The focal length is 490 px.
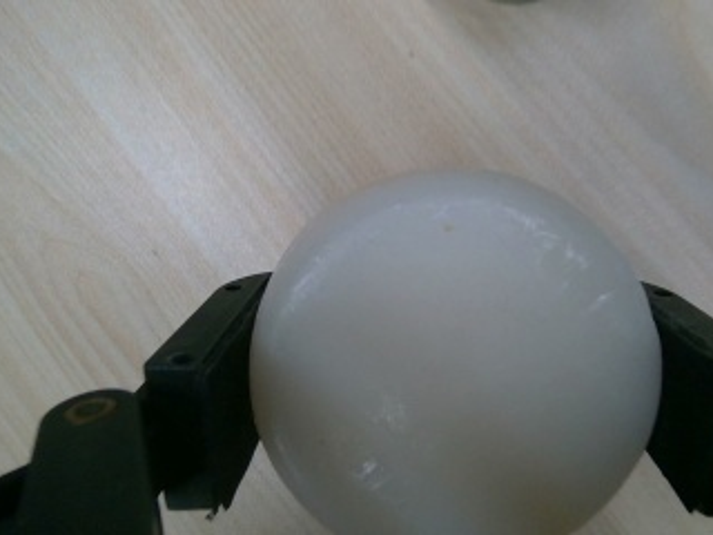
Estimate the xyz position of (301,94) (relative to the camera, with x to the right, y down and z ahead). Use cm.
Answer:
(-1.5, -4.9, 13.8)

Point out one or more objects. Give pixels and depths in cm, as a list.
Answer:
- white ball (455, 362): 7.1 cm

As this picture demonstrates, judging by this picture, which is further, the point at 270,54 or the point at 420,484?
the point at 270,54

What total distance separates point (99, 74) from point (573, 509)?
0.16m

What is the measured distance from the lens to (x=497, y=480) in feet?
0.23

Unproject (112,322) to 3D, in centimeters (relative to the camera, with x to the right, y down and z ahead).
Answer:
(-7.3, 1.6, 15.1)

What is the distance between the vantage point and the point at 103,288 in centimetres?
15.1

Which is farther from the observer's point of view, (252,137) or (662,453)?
(252,137)

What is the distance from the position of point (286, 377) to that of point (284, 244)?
0.234 feet

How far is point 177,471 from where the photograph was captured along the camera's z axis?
71mm

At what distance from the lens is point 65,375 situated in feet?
0.51

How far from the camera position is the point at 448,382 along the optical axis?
0.07 meters

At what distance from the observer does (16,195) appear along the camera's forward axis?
0.497 ft

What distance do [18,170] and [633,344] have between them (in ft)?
0.55

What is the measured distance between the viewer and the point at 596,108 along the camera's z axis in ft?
0.42

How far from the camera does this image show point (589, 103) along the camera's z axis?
128 mm

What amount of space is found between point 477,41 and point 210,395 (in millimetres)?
114

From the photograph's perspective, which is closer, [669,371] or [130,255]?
[669,371]
